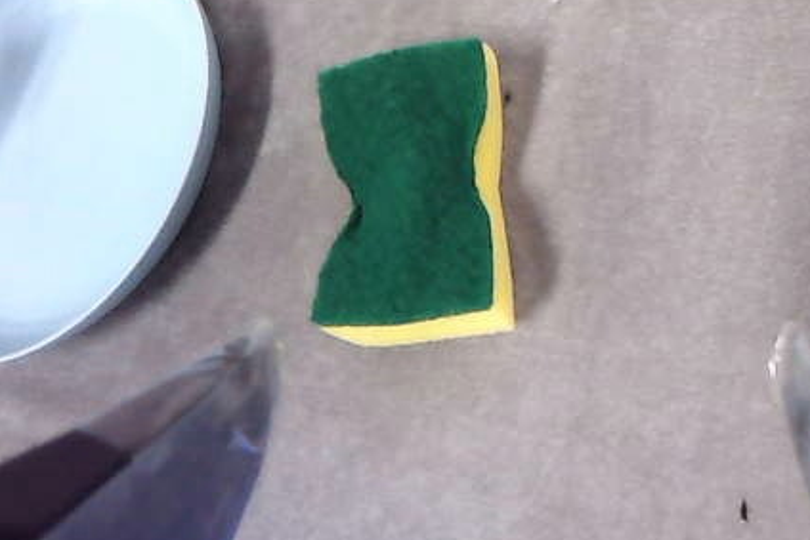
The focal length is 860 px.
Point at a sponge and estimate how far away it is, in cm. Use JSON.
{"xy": [413, 193], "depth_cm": 28.8}
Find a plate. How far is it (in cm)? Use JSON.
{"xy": [50, 140], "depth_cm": 39.9}
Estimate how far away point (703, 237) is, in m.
0.288
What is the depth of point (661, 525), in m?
0.265
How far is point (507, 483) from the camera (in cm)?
28.5
